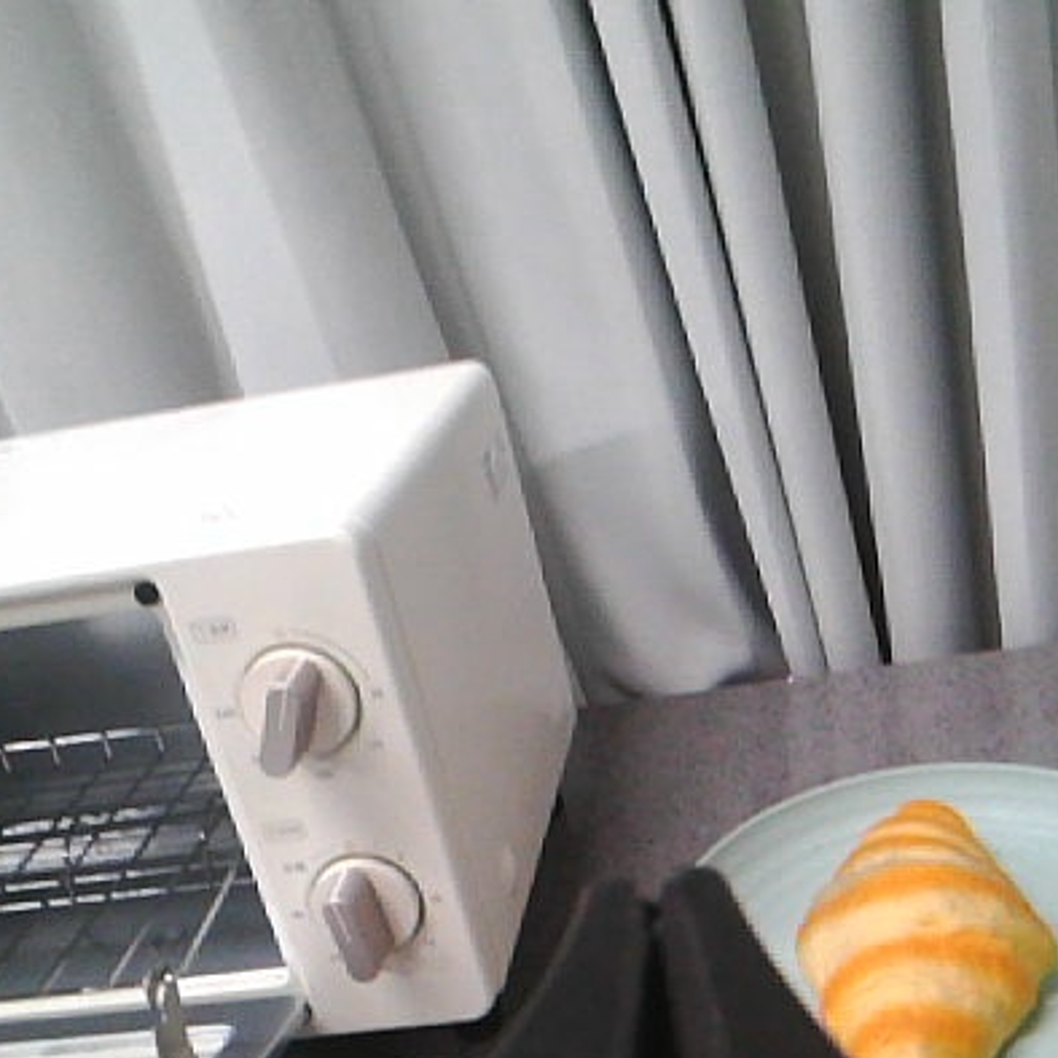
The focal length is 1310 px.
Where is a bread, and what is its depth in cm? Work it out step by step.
Position in the image: (925, 951)
Edge pixels: (843, 865), (1001, 1048)
Span in the image = √((1001 - 843)² + (1048 - 865)²) = 242 px
True span ≈ 7.9 cm
Distance = focal length · true span / span in the image = 1310 · 7.9 / 242 = 42.8 cm
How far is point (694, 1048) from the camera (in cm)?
8.4
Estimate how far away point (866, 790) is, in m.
0.538
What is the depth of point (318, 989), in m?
0.449
